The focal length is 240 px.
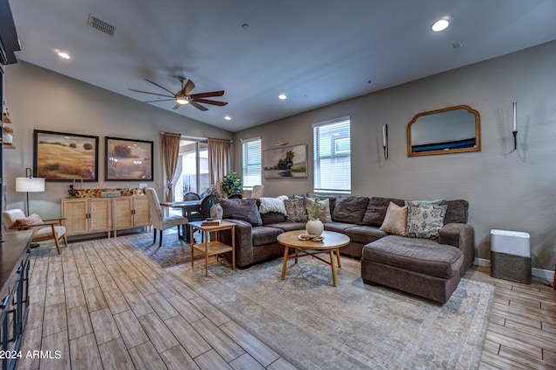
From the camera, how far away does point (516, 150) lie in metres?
3.03

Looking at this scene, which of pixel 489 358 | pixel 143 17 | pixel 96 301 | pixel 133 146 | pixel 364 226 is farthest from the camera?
pixel 133 146

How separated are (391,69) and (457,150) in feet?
5.03

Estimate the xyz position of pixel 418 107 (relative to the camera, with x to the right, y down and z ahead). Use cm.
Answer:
(227, -126, 380)

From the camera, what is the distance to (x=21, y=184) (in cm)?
403

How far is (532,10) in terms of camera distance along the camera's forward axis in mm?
2419

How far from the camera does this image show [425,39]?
9.45ft

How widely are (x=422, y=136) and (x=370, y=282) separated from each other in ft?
8.16

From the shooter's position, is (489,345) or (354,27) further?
(354,27)

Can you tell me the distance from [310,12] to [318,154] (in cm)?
297

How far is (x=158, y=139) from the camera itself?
6234 mm

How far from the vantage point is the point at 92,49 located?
3.87 metres

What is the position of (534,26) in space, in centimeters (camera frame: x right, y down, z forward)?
(285, -176, 261)

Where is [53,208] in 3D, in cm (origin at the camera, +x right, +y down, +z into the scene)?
(-463, 49, 487)

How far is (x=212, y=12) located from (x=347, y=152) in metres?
3.23

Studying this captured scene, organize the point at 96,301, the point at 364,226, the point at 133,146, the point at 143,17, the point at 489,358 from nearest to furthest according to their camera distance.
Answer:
1. the point at 489,358
2. the point at 96,301
3. the point at 143,17
4. the point at 364,226
5. the point at 133,146

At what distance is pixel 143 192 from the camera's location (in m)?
5.90

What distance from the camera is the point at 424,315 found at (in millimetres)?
2159

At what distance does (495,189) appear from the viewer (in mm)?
3184

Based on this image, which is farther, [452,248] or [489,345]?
[452,248]

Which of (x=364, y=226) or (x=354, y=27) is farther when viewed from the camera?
(x=364, y=226)

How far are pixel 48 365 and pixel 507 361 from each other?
10.4ft

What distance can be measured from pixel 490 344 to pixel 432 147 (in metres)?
2.72
